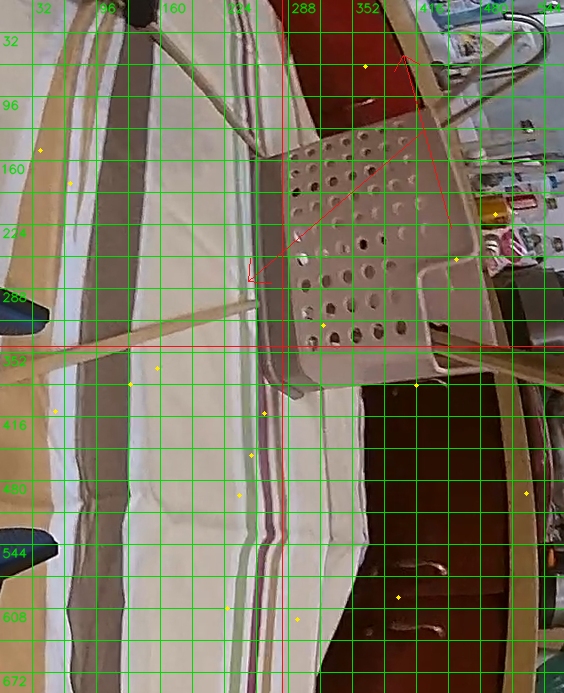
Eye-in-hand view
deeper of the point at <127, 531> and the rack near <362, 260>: rack near <362, 260>
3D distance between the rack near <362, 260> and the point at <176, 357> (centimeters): 14
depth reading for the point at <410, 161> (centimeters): 32
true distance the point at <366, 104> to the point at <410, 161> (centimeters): 65
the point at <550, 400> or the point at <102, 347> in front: point at <102, 347>
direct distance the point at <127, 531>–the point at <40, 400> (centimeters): 6
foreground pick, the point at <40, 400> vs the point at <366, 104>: point at <40, 400>
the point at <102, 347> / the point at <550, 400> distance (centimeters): 105
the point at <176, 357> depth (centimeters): 24
